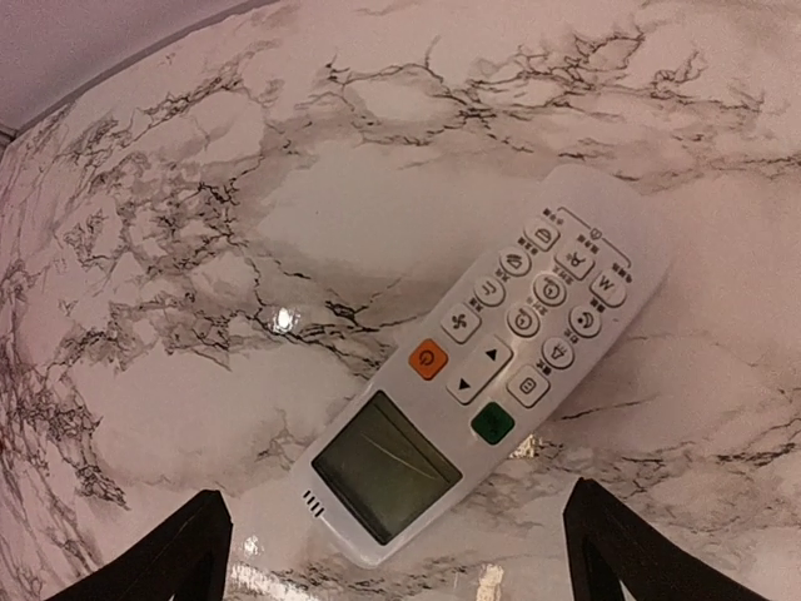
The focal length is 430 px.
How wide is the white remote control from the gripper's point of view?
approximately 0.05 metres
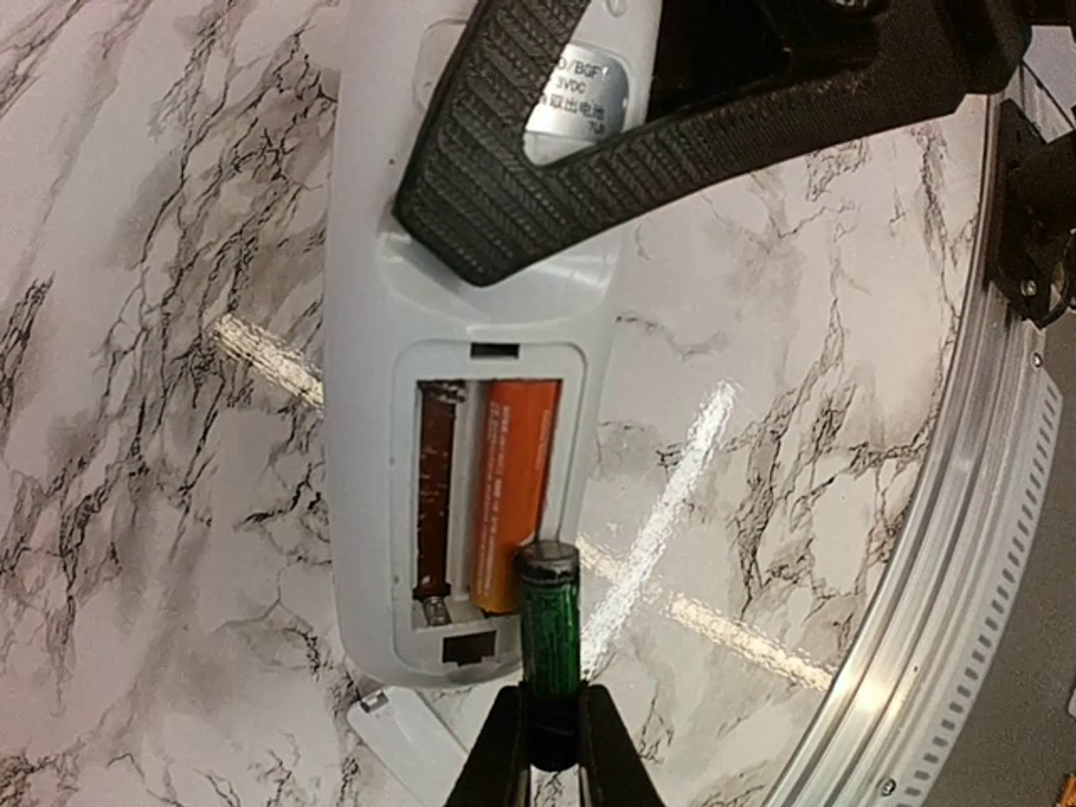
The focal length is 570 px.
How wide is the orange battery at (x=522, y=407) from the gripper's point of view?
approximately 0.01 metres
